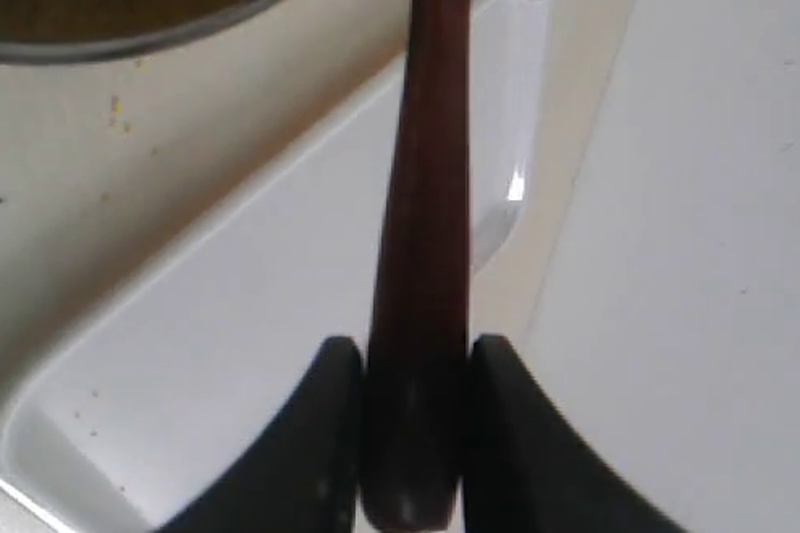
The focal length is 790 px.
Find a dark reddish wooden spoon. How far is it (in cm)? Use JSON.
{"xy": [419, 314], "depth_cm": 10.5}
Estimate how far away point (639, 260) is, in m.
0.53
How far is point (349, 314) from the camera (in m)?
0.36
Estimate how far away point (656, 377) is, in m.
0.57
